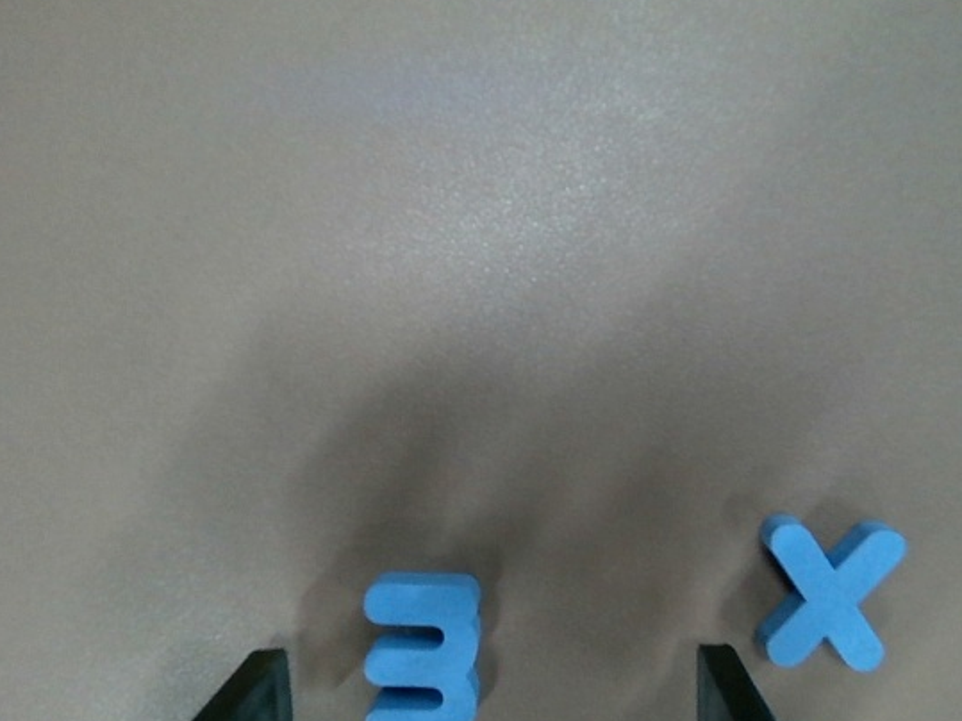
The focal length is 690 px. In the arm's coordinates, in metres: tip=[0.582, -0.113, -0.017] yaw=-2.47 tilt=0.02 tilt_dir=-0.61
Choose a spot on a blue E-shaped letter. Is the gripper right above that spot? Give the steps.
Blue E-shaped letter: at (423, 661)
Spot straight below the gripper: (495, 655)
Gap right in the picture: about -0.013 m
Gap up in the picture: about 0.009 m
Picture right, in the arm's axes = (cos(yaw), sin(yaw)) = (cos(-2.47), sin(-2.47)) = (-0.783, -0.622)
Picture up, in the arm's axes = (-sin(yaw), cos(yaw)) = (0.622, -0.783)
Move = gap right * picture right + gap up * picture up = -0.013 * (-0.783, -0.622) + 0.009 * (0.622, -0.783) = (0.016, 0.001) m
Goal = tip + move = (0.582, -0.113) + (0.016, 0.001) = (0.598, -0.112) m
Length of the move = sqrt(0.016^2 + 0.001^2) = 0.016 m
Lined up (within 0.02 m)? 0.016 < 0.02, so yes
